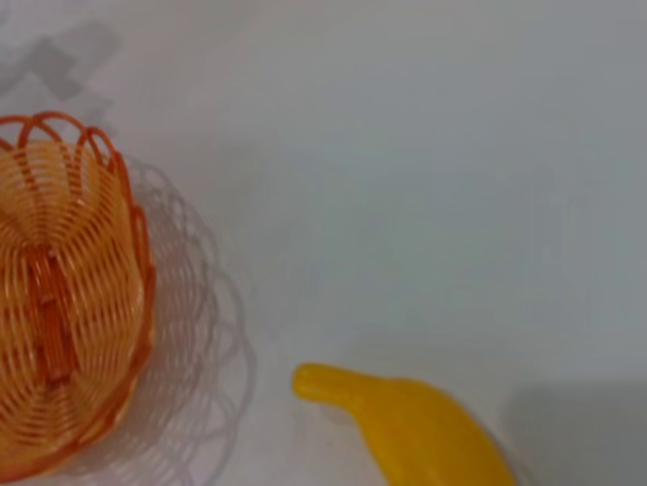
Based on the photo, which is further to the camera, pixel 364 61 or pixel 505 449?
pixel 364 61

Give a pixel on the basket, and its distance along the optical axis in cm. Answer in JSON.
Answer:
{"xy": [61, 305], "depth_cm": 27.4}

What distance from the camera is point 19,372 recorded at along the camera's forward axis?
256mm

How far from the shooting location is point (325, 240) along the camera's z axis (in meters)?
0.271

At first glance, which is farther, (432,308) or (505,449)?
(432,308)

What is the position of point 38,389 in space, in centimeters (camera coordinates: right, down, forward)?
(-11.7, 5.8, 24.8)

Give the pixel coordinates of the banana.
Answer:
(425, 430)

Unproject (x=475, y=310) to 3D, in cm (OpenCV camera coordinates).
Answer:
(5.6, 2.5, 23.6)

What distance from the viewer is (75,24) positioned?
16.39 inches

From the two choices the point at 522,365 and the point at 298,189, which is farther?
the point at 298,189

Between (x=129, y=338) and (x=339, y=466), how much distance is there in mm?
96

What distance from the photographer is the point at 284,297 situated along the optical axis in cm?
25.8

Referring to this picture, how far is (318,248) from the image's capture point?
26.9 centimetres

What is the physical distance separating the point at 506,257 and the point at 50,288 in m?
0.201

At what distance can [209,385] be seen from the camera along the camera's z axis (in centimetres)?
24.2

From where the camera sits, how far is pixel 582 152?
267mm

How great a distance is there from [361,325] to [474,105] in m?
0.127

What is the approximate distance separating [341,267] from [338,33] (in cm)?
15.9

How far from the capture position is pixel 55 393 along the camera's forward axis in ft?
0.805
